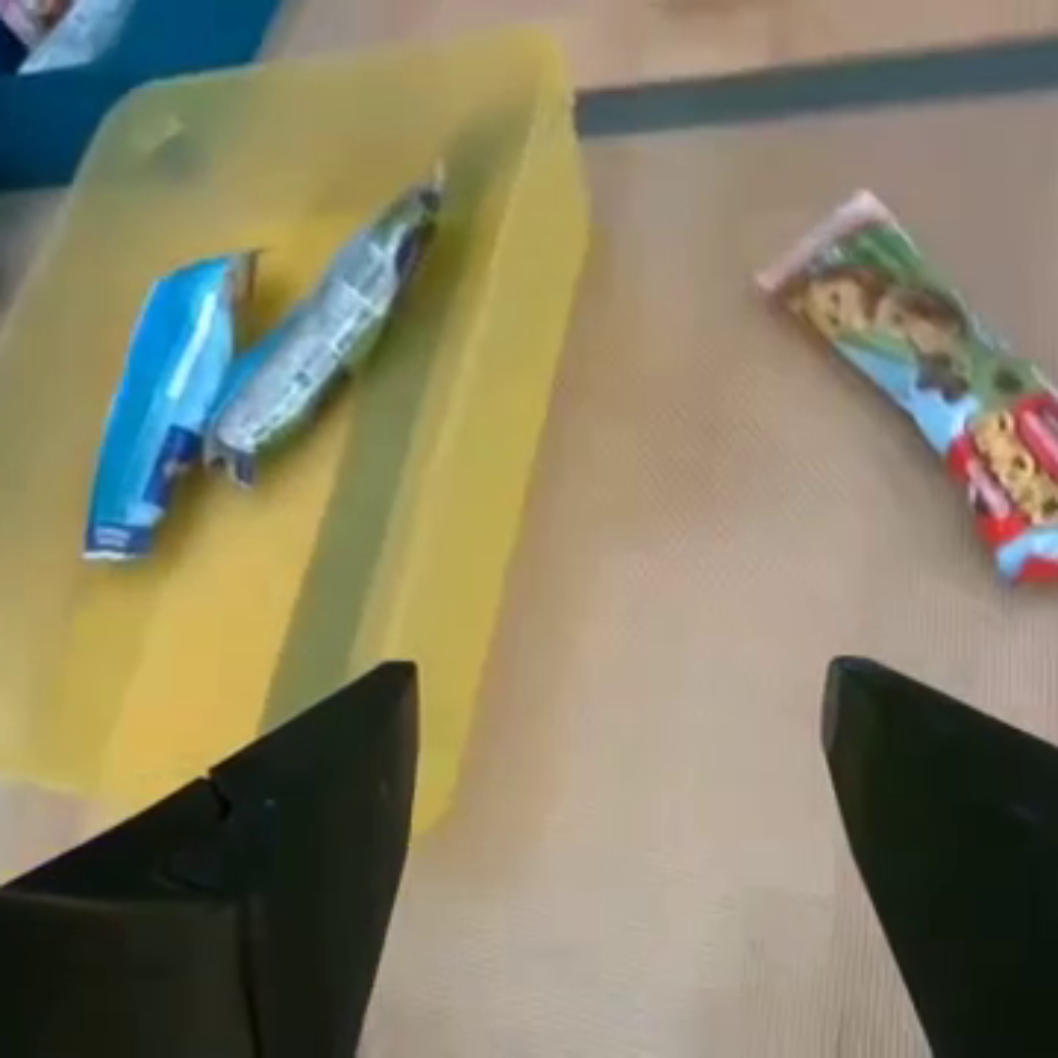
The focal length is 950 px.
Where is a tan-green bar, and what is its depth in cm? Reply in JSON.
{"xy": [324, 327], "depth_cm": 33.7}
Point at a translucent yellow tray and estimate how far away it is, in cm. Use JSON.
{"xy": [39, 692], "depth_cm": 32.6}
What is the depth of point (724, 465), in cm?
28.4
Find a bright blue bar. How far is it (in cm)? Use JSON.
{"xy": [168, 404], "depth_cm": 34.8}
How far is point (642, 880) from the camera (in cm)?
23.8
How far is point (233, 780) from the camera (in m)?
0.074
